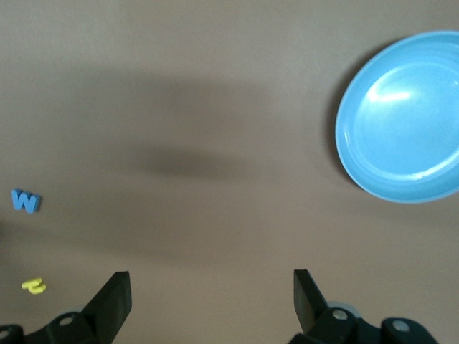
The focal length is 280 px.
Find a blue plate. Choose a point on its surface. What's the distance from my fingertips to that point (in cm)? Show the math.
Where the fingertips would meet: pixel (212, 274), depth ~ 16.4 cm
Blue plate: pixel (397, 120), depth ~ 33.8 cm
Forward = object depth - fingertip depth = 33.8 - 16.4 = 17.4 cm
Right of the fingertips ~ 21.5 cm
Down from the fingertips ~ -12.5 cm
Distance = sqrt(forward**2 + right**2 + down**2) = sqrt(17.4**2 + 21.5**2 + (-12.5)**2) = 30.4 cm
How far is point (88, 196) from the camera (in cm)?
41.3
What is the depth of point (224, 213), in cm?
40.4
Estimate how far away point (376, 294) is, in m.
0.43
